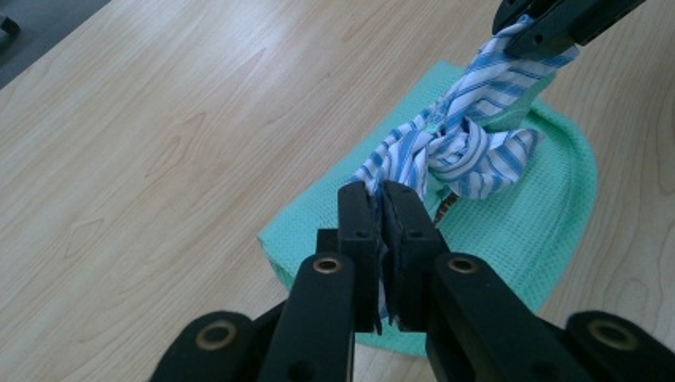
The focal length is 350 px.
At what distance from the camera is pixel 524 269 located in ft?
0.57

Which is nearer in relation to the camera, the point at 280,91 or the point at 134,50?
the point at 280,91

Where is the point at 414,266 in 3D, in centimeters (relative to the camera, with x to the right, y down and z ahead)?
(1.7, 1.7, 7.6)

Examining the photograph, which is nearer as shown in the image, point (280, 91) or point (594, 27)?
point (594, 27)

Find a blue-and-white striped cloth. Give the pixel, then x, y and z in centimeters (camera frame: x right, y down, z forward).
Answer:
(468, 139), at (5.1, -2.0, 13.5)

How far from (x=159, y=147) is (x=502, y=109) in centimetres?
22.0

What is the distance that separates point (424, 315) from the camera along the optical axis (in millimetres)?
79

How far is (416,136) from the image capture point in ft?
0.39

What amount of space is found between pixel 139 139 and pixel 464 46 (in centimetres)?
24.4

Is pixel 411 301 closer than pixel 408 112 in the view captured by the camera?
Yes

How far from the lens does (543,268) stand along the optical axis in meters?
0.17

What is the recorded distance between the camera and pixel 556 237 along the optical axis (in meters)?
0.18

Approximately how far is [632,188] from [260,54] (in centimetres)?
26.0

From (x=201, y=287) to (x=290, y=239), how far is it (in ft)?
0.19

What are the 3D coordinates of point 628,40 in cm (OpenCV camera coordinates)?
(19.2, -10.0, 22.7)

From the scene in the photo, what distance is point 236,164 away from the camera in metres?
0.23

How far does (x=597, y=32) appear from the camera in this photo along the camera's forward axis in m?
0.12

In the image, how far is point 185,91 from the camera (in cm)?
26.5
